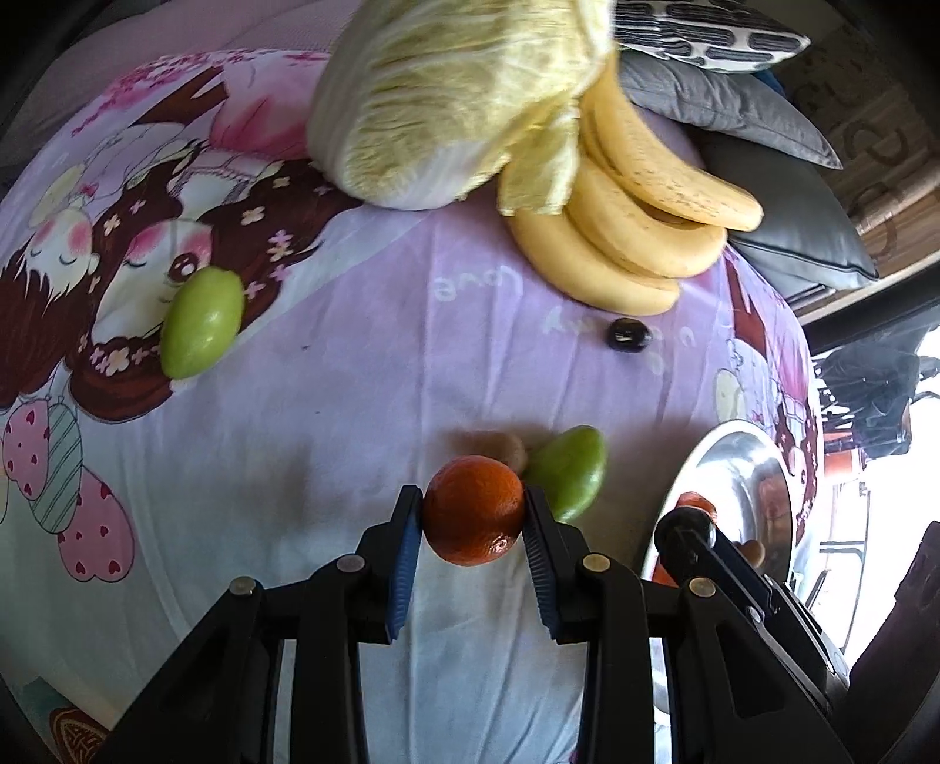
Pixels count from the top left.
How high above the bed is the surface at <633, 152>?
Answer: Its height is 8.8 cm.
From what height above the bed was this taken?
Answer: The camera is at 16.1 cm.
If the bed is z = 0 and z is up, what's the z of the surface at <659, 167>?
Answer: Its height is 8.8 cm.
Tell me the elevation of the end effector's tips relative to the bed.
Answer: I'd estimate 3.2 cm.
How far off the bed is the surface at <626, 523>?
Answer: Its height is 0.0 cm.
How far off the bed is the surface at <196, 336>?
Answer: It's 2.4 cm up.
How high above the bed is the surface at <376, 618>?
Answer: Its height is 8.5 cm.
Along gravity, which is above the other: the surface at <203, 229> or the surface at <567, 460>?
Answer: The surface at <567, 460> is higher.
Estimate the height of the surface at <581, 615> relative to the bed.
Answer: Its height is 9.9 cm.
